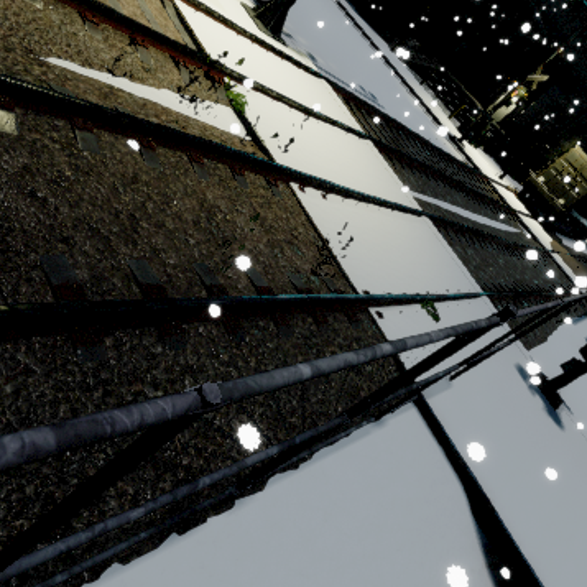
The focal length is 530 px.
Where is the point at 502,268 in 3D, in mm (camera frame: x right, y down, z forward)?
(5882, -771, 14943)

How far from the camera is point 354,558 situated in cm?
409

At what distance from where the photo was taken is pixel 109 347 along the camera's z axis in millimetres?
3395

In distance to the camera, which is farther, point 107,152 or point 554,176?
point 554,176

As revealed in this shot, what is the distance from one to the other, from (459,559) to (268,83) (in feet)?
25.8

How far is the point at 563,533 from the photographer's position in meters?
6.64

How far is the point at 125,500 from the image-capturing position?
301cm

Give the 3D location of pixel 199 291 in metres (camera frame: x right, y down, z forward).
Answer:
(-0.79, -0.04, 4.41)

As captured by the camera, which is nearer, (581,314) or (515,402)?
(515,402)

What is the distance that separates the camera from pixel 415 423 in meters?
5.99

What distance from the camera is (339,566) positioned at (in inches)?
155

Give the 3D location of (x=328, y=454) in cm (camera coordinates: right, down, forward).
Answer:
(29, 132, 457)

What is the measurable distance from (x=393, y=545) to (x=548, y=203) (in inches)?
1224

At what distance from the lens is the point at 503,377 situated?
8619 mm

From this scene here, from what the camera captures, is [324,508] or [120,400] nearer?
[120,400]

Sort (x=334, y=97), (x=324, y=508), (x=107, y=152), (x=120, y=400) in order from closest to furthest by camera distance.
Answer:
1. (x=120, y=400)
2. (x=324, y=508)
3. (x=107, y=152)
4. (x=334, y=97)

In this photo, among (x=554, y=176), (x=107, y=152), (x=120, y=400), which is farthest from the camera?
(x=554, y=176)

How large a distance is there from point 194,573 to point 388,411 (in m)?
2.60

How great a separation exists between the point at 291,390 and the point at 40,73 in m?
3.72

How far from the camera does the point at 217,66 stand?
25.1ft

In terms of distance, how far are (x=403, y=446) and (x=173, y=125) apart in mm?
4295

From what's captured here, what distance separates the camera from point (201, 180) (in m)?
5.55

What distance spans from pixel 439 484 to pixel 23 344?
433 centimetres
